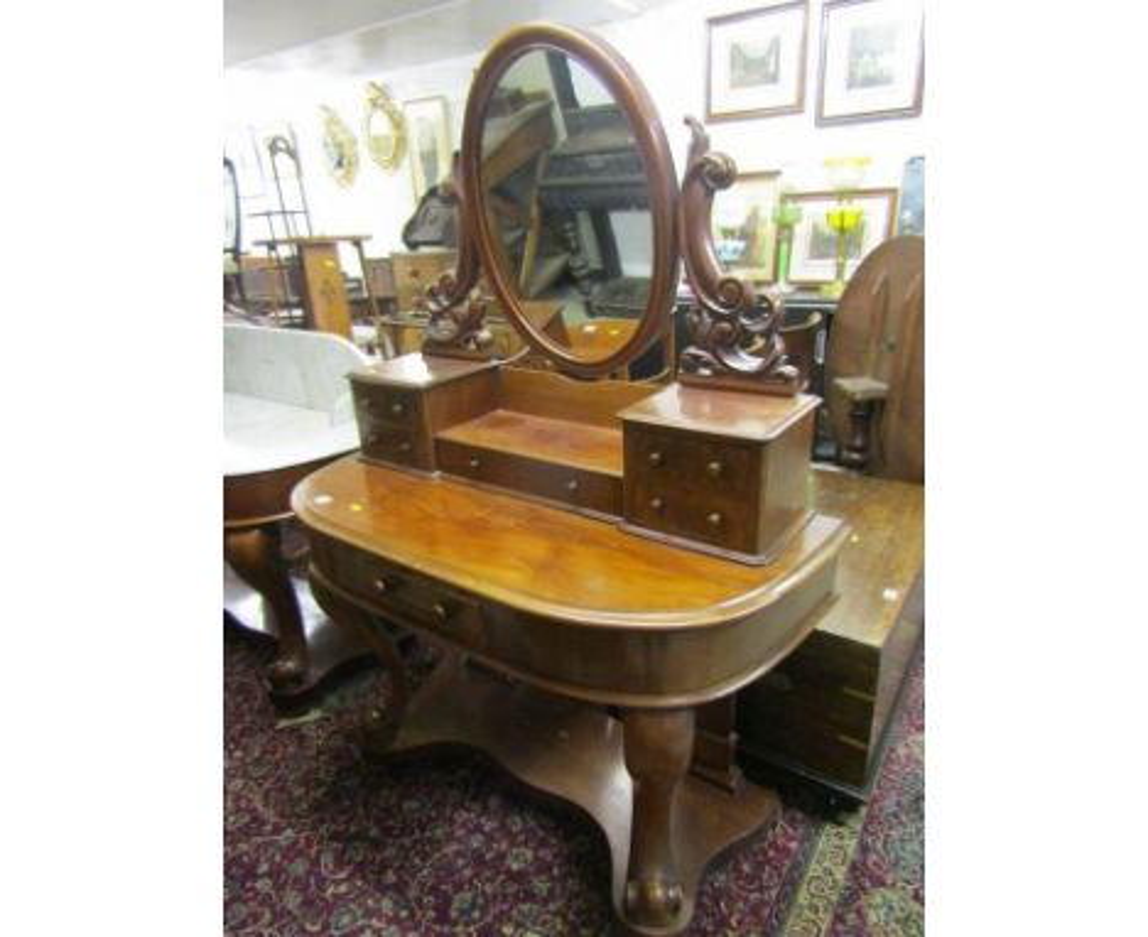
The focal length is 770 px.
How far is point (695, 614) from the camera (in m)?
1.25
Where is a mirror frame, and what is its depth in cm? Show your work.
Pixel: (653, 175)
Edges: (543, 23), (614, 371)
Span in the image = √((614 − 543)² + (371 − 23)²) = 355 px
True span ≈ 68.3 cm
Depth = focal length × true span / span in the image = 770 × 68.3 / 355 = 148.1 cm
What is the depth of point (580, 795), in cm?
194.1
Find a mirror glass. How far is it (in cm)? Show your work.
Pixel: (567, 204)
Edges: (535, 50), (599, 359)
Span in the image = √((599 − 535)² + (359 − 50)²) = 316 px
True span ≈ 68.4 cm
Depth = focal length × true span / span in the image = 770 × 68.4 / 316 = 166.7 cm
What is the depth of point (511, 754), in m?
2.09
